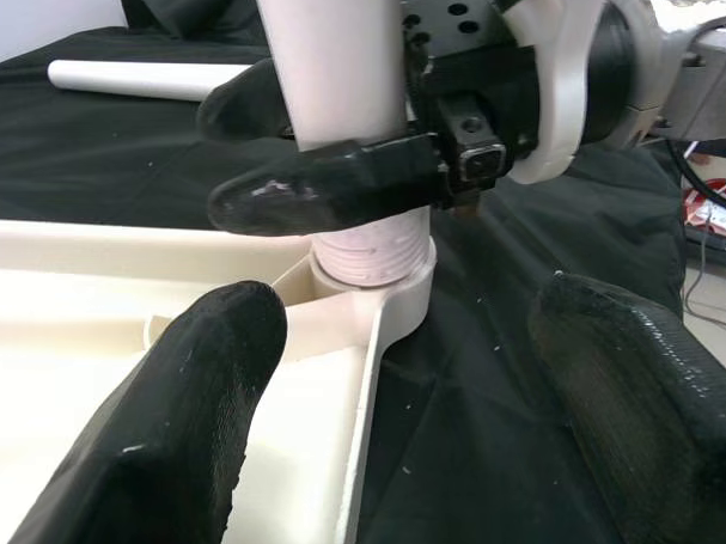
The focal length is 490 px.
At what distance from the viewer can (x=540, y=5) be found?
0.411 feet

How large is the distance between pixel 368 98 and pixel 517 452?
5.23 inches

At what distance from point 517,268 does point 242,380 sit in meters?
0.203

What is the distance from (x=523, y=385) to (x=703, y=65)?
12.6 cm

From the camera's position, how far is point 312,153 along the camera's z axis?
14.2 cm

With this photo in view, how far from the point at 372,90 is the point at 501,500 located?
0.458ft

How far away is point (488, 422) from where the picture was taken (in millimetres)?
186

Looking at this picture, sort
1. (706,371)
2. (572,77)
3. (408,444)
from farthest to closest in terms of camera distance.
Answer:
(408,444) > (572,77) > (706,371)

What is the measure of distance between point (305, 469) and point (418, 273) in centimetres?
8.7

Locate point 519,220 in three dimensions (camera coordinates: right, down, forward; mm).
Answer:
(93, -31, 288)

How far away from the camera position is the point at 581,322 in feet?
0.267

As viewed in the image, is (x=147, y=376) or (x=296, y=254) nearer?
(x=147, y=376)

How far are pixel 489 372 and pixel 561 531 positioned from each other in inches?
2.52

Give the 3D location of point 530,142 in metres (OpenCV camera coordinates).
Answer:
(0.052, -0.040, 0.150)

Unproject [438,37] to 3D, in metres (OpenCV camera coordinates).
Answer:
(0.021, -0.065, 0.135)

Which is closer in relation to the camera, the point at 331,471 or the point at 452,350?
the point at 331,471

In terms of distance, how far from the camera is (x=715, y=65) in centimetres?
14.6

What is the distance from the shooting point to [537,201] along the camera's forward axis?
30.7 cm

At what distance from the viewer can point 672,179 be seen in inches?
13.52

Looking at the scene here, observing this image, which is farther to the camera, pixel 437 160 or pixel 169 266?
pixel 169 266

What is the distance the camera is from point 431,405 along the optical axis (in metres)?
0.193

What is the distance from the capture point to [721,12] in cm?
14.2

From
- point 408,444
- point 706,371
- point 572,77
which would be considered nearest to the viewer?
point 706,371
